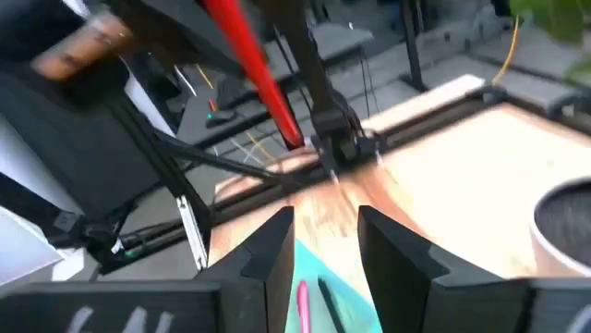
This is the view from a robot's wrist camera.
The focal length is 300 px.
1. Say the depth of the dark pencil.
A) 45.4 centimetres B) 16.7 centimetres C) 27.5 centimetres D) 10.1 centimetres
A
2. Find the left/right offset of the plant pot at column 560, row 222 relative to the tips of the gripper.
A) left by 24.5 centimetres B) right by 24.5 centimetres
B
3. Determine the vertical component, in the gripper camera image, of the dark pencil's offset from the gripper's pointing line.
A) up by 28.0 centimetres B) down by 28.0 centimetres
B
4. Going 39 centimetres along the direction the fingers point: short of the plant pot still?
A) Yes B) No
B
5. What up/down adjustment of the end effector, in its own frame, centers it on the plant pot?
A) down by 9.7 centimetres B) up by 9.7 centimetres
A
